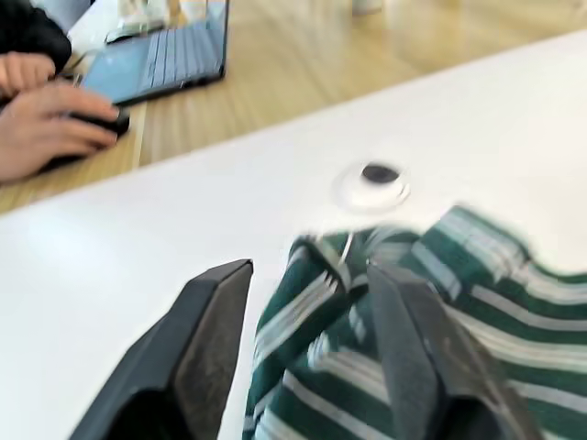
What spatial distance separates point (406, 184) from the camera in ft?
0.676

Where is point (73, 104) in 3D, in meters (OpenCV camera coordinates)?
(-0.252, -0.150, 0.309)

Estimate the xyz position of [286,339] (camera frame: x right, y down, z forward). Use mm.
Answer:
(-6, 49, 135)

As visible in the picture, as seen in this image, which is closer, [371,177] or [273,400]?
[273,400]

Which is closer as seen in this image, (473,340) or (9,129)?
(473,340)

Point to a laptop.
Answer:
[166,55]

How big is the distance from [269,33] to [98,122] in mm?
319

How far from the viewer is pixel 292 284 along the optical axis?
147 mm

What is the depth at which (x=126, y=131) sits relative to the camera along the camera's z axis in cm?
34.4

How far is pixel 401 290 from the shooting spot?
0.239ft

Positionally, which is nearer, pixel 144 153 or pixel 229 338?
pixel 229 338

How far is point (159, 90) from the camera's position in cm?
38.4

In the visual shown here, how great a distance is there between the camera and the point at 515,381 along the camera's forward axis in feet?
0.416

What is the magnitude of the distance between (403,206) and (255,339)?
5.17 inches

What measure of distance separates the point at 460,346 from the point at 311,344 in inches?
3.30

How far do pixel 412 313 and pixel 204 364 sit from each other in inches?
1.96

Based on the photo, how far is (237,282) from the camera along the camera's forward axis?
0.087 meters

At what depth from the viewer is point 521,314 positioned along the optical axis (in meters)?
0.139
